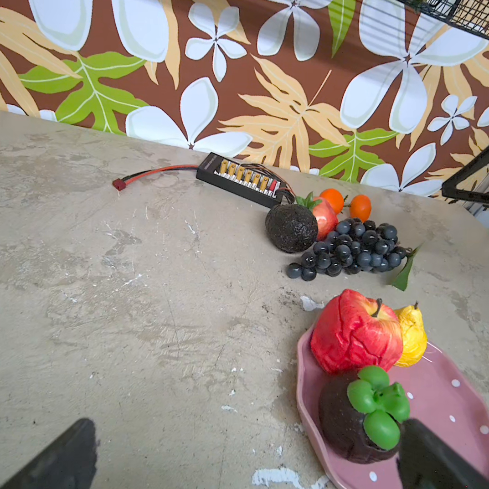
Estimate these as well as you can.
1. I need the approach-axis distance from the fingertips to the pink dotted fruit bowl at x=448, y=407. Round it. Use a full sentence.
Measured along the approach axis, the fingertips are short of the pink dotted fruit bowl by 15 centimeters.
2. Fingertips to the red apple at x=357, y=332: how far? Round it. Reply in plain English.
Distance from the fingertips to the red apple at x=357, y=332: 17 centimeters.
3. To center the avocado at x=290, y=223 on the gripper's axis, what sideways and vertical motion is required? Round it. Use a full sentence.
In the tool frame, pointing the fingers straight at the avocado at x=290, y=223 calls for a shift of 5 centimeters right and 4 centimeters down.
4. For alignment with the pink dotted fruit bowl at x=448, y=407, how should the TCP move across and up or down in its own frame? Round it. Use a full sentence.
The sideways and vertical offset from the gripper's axis to the pink dotted fruit bowl at x=448, y=407 is 20 centimeters right and 16 centimeters down.
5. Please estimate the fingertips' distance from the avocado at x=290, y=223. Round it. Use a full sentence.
The straight-line distance between the gripper tips and the avocado at x=290, y=223 is 30 centimeters.
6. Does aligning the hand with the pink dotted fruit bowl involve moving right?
yes
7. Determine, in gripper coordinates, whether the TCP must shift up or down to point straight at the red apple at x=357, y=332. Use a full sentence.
In the gripper frame, pointing straight at the red apple at x=357, y=332 requires the gripper to move down.
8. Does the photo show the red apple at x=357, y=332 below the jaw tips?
No.
